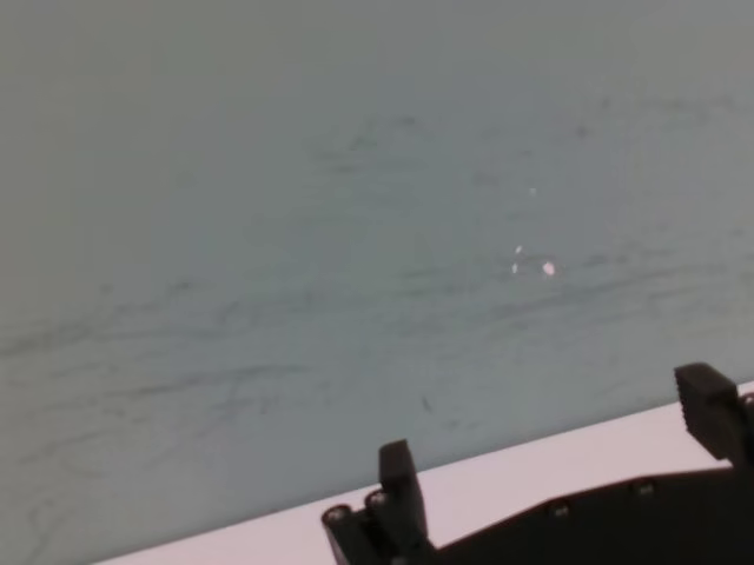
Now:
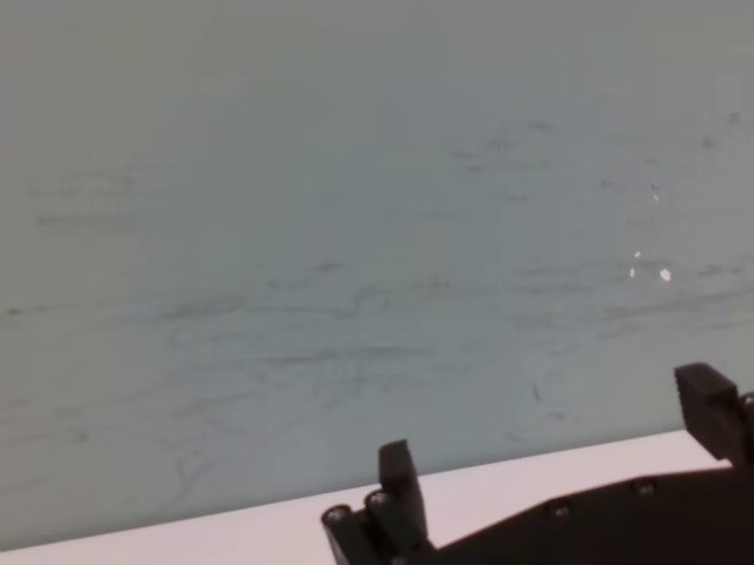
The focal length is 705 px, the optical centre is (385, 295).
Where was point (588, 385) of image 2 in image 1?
[480, 390]
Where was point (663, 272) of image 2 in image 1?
[547, 266]
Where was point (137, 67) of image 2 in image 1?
out of view
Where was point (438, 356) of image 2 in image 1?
[317, 372]
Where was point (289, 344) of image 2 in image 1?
[146, 373]
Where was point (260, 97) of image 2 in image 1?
[87, 103]
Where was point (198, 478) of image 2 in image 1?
[55, 530]
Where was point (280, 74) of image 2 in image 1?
[108, 78]
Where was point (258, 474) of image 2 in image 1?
[124, 520]
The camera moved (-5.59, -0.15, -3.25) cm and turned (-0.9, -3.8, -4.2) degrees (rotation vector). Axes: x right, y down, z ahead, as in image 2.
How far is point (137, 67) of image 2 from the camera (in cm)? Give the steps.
In image 1: out of view, so can't triangulate
Depth by eye ≈ 43.8 cm
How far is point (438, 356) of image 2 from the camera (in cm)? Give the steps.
In image 1: (317, 372)
Lens distortion: small
With the camera's turn undone = (317, 372) rotated by (0.9, 3.8, 4.2) degrees = (359, 357)
Shift in x = 359 - 438 = -79 px
Pixels from centre = 359 - 385 = -26 px
Depth = (focal length · move right - pixels from centre · move ahead) / shift = (705 · (-5.59) - (-26) · (-3.25)) / (-79) = (-3940.95 - 84.5) / (-79) = -4025.45 / (-79) = 51.0 cm
